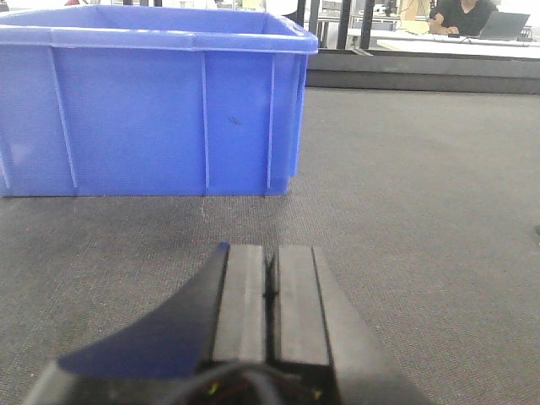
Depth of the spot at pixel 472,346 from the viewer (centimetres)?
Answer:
Approximately 27.6 cm.
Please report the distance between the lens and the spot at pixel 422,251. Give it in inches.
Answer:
Approximately 14.9 in.
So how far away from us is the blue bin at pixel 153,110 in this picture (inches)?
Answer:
Approximately 15.9 in.
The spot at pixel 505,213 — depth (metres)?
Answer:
Approximately 0.460 m.
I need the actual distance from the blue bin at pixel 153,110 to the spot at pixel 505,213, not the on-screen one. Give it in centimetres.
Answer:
Approximately 39.1 cm.
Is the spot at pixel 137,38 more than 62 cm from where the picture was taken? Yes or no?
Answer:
No.
